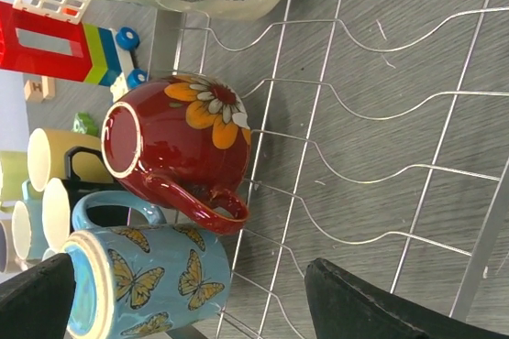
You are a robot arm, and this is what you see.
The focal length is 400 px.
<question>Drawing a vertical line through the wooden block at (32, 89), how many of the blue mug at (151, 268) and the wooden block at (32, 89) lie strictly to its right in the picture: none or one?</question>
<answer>One</answer>
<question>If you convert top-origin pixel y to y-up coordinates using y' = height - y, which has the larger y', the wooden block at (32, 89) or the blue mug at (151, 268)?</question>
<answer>The wooden block</answer>
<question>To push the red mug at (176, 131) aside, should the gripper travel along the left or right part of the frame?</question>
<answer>Left</answer>
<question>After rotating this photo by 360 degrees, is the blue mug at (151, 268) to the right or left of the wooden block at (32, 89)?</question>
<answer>Right</answer>
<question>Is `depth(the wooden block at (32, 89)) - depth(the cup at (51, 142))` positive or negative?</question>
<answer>Positive</answer>
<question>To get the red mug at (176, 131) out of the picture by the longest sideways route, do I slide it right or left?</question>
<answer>Right</answer>
